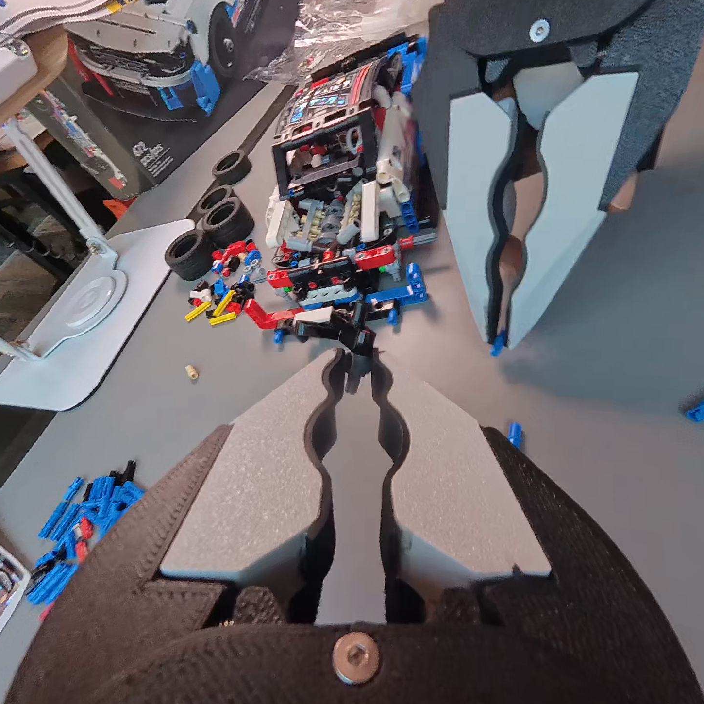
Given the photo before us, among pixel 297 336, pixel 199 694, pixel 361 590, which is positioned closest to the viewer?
pixel 199 694

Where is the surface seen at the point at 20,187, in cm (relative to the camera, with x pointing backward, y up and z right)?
(-163.5, 62.2, -129.2)

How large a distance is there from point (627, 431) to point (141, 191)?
604 mm

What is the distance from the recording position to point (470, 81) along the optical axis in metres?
0.161

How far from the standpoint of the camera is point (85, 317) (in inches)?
14.97

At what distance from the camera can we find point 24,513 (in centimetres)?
26.9

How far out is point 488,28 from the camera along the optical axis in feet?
0.496

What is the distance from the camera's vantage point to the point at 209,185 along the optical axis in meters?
0.473

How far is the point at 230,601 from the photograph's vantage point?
5.8 centimetres

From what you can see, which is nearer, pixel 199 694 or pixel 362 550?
pixel 199 694

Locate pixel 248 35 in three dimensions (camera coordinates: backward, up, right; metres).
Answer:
(-0.553, 0.399, -0.132)

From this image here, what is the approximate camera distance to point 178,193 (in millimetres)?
498

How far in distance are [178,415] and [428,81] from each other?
0.768ft

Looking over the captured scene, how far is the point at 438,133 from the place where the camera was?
0.172 metres

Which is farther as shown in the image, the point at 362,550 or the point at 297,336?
the point at 297,336

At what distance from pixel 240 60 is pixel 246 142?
0.140 m

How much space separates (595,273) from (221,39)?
55.7cm

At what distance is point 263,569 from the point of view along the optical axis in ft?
0.202

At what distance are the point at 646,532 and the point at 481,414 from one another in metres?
0.075

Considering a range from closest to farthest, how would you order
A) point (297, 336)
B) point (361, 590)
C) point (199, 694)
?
point (199, 694)
point (361, 590)
point (297, 336)

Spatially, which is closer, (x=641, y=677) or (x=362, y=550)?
(x=641, y=677)

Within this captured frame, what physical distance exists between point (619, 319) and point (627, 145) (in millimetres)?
76

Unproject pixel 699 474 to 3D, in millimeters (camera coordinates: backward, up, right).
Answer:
(-134, -45, 126)
